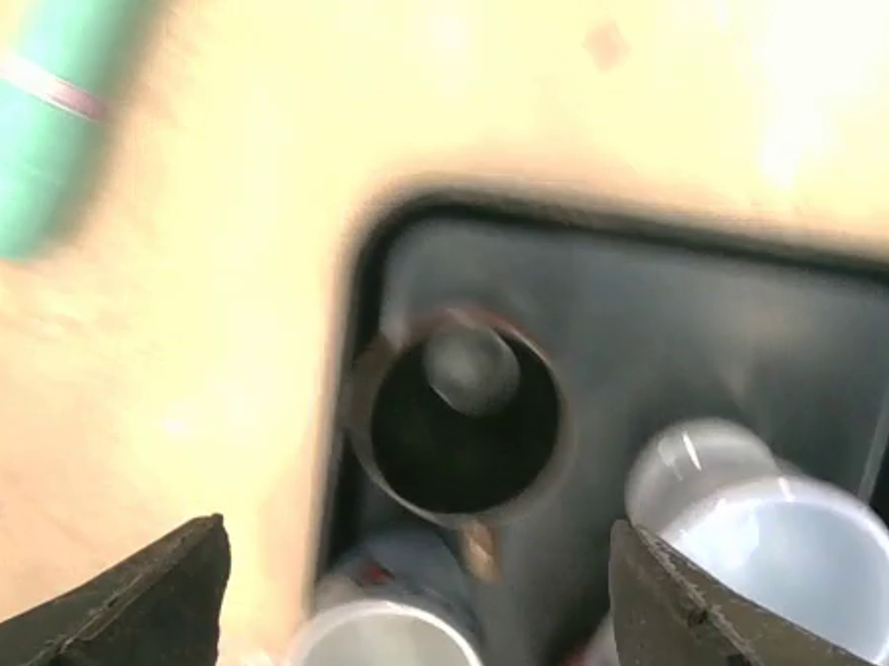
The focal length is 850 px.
**Question:** Would rotating the camera to the left push the black plastic tray seen at (x=799, y=336) further from the centre of view?
[A] no [B] yes
**Answer:** B

**Question:** Suppose two grippers wait at opposite side edges of the image. Which one, left or right, has the shorter reach to the black plastic tray seen at (x=799, y=336)?
[A] left [B] right
**Answer:** B

